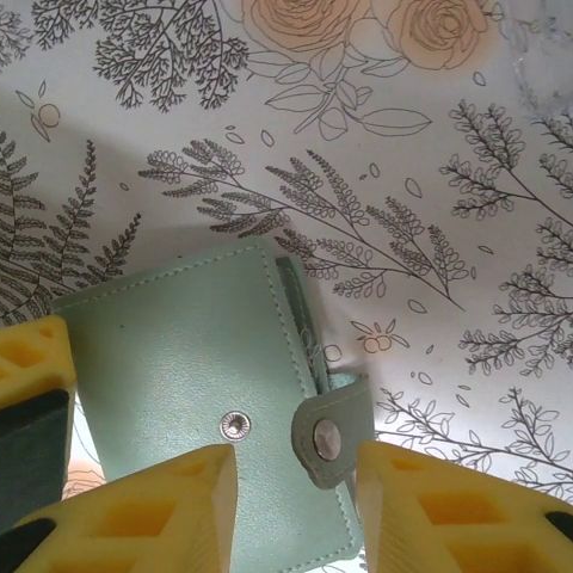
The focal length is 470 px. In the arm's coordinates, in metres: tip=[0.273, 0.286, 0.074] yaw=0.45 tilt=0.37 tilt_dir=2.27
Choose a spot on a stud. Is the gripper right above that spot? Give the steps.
Stud: at (234, 424)
Going straight down, the gripper lands at: (302, 434)
Offset right in the image: about -0.022 m
Offset up in the image: about -0.009 m, ignoring height (the point only appears above the landing spot because of the viewpoint)
Image right, in the arm's axes = (cos(yaw), sin(yaw)) = (cos(0.45), sin(0.45)) = (0.900, 0.435)
Image up, in the arm's axes = (-sin(yaw), cos(yaw)) = (-0.435, 0.900)
Move = offset right * image right + offset up * image up = -0.022 * (0.900, 0.435) + (-0.009) * (-0.435, 0.900) = (-0.016, -0.018) m
Target = tip + move = (0.273, 0.286) + (-0.016, -0.018) = (0.257, 0.268) m
Distance to move = sqrt((-0.016)^2 + (-0.018)^2) = 0.024 m
Lined up (within 0.02 m)? 0.024 >= 0.02, so no
